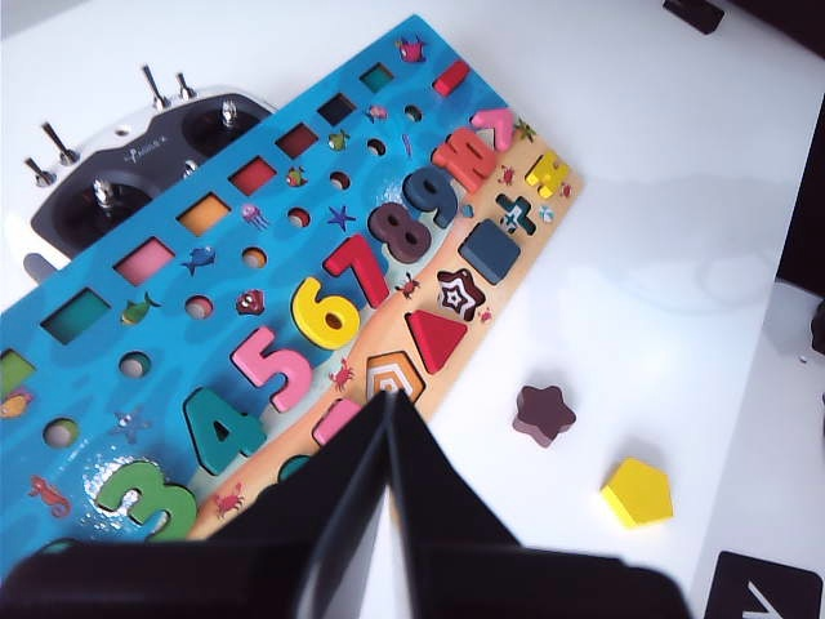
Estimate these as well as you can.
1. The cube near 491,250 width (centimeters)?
3.3
